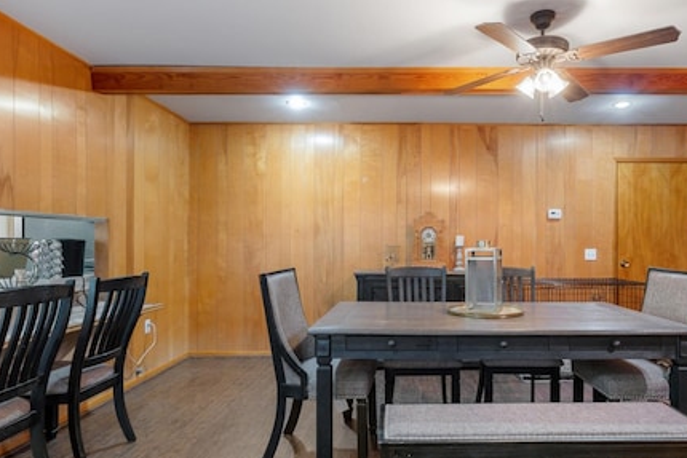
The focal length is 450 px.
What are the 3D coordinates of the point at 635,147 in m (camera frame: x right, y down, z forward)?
(3.02, -0.84, 4.38)

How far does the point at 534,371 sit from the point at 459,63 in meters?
2.12

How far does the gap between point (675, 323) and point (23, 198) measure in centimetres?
360

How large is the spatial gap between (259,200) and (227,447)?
2713 mm

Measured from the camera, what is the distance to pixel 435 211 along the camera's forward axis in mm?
4601

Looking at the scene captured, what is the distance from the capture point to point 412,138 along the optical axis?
15.2 ft

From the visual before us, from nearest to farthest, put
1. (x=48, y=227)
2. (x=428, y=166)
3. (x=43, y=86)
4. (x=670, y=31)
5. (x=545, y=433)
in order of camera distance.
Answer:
(x=545, y=433) < (x=670, y=31) < (x=43, y=86) < (x=48, y=227) < (x=428, y=166)

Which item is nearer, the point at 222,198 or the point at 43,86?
the point at 43,86

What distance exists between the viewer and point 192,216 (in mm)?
4890

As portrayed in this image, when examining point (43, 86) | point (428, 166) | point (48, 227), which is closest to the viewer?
point (43, 86)

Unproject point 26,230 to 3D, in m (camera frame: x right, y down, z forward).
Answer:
(-2.30, 0.02, 3.69)

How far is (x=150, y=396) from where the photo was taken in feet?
11.5

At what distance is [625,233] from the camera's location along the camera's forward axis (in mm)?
4371

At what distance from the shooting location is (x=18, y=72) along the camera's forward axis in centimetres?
292

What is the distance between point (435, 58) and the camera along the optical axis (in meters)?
3.08

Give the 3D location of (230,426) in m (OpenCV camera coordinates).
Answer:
(-0.68, 1.23, 2.86)

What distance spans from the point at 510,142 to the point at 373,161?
4.70ft

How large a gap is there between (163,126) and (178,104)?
0.25 metres

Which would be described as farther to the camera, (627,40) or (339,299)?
(339,299)

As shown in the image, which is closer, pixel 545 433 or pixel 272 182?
pixel 545 433

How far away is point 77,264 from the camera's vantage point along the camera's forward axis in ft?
11.1

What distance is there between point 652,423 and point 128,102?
4.07 meters

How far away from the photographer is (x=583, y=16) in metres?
2.37
